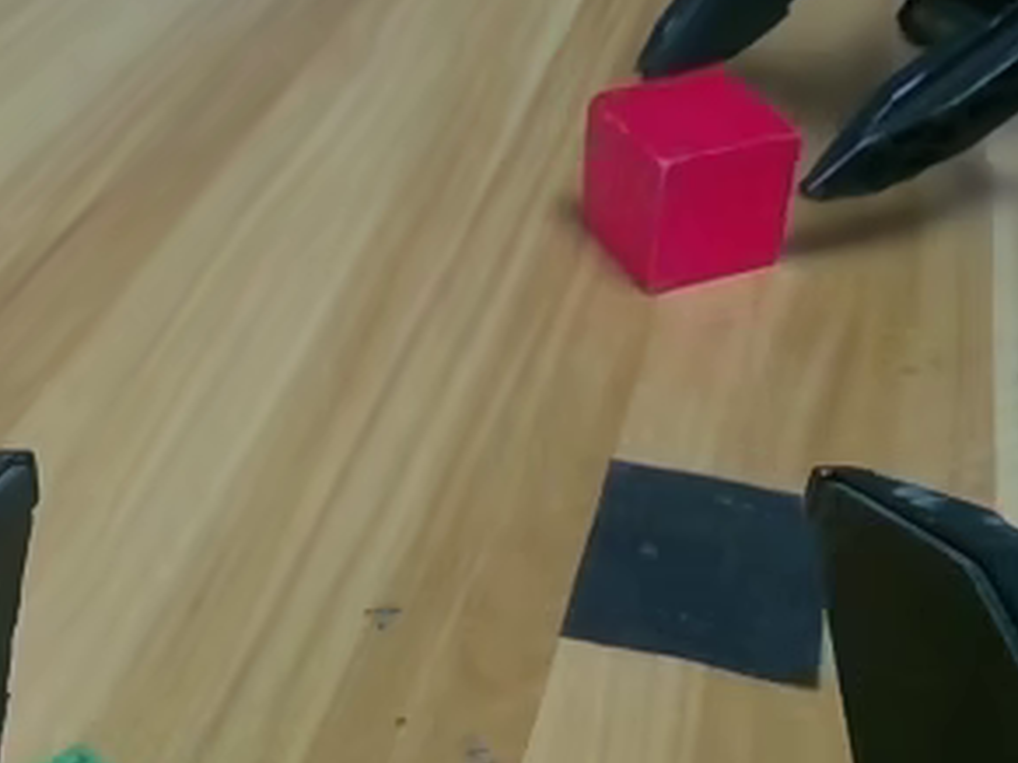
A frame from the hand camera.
**What's the camera depth reading for the red block? Measure in cm. Digits only.**
33.8

**width check, the red block vs 10 centimetres: is it wider
Yes or no?**
no

